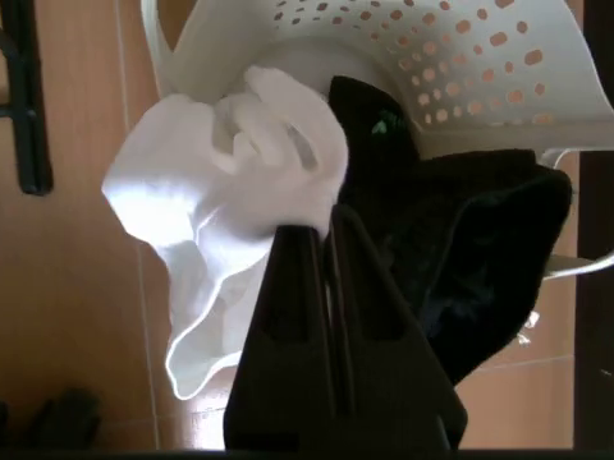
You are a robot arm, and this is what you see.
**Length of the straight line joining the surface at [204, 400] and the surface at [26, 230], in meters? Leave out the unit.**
0.396

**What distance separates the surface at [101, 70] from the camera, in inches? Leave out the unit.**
24.6

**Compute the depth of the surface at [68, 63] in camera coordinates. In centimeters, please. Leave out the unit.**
61.2

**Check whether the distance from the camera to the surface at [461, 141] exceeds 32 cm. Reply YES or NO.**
YES

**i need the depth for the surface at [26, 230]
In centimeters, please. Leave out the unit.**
61.6

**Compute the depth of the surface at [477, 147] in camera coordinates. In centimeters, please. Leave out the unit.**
55.6

